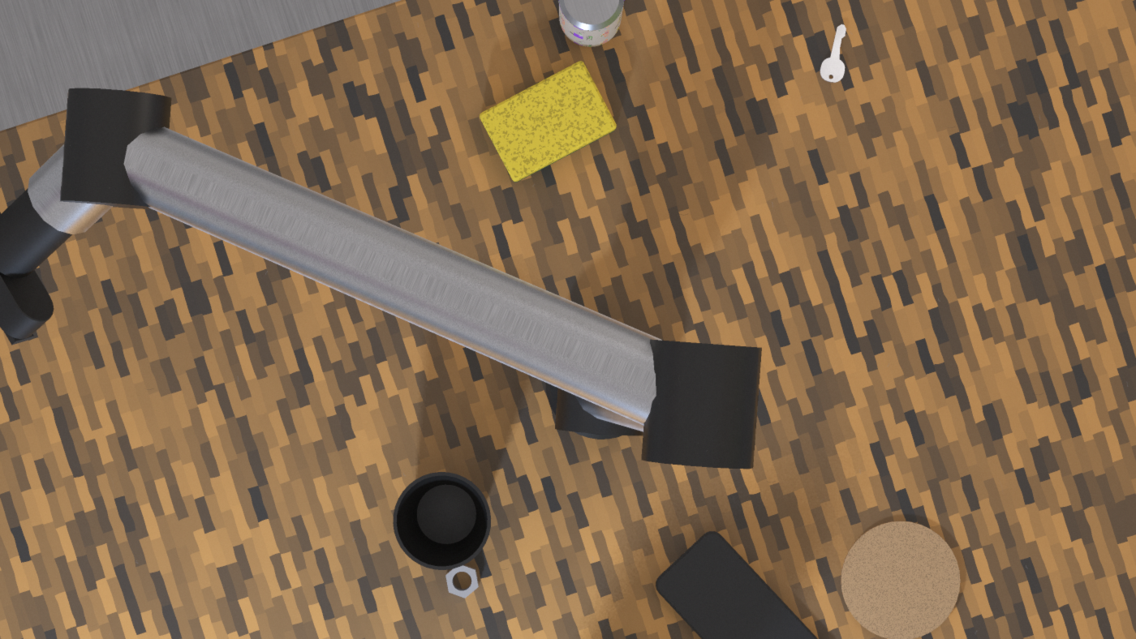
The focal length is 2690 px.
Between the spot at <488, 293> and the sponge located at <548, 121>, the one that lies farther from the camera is the sponge located at <548, 121>.
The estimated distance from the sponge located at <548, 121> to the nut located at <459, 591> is 0.4 meters.
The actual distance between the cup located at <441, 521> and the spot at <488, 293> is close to 0.6 meters.
